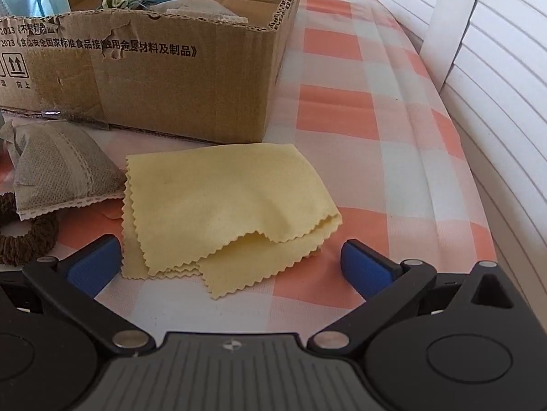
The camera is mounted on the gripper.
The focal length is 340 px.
Where is the yellow cloth at (234, 212) vertically in the frame compared to the cardboard box at (138, 70), up or down?
=> down
The brown hair scrunchie stays put; if you carried the yellow cloth at (234, 212) there, would you move it right or left across the image?
=> left
what sideways direction should the cardboard box at (138, 70) move in to be centred in the image horizontally?
=> right
